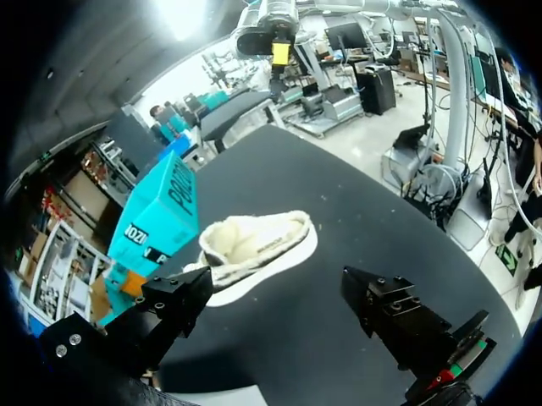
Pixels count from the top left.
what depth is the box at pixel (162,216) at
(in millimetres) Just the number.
376

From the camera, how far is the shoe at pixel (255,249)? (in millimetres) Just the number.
311

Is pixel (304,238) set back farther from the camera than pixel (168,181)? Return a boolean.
false

